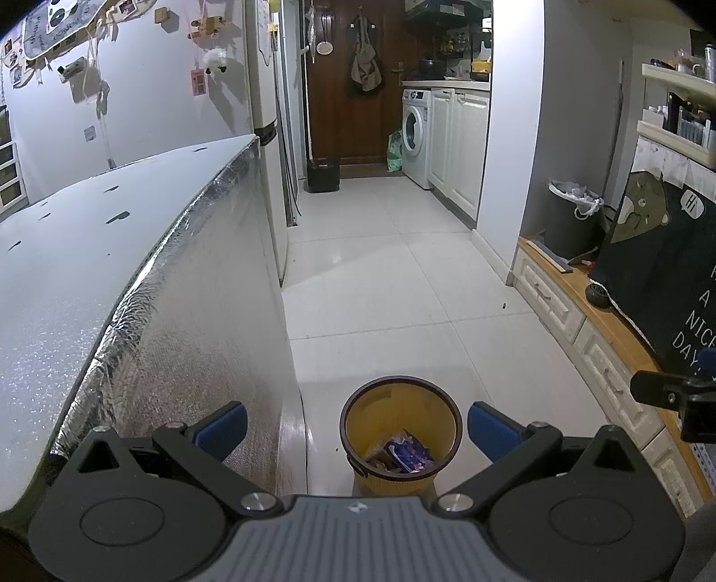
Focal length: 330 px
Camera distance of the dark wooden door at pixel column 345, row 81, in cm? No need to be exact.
The camera is 244 cm from the dark wooden door at pixel column 345, row 81.
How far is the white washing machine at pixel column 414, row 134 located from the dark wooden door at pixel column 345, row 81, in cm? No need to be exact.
Somewhere around 90 cm.
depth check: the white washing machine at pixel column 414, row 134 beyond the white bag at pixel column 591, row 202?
Yep.
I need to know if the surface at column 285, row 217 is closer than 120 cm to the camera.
Nope.
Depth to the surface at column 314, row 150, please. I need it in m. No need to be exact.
I'd estimate 2.82 m.
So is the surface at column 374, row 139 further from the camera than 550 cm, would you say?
Nope.
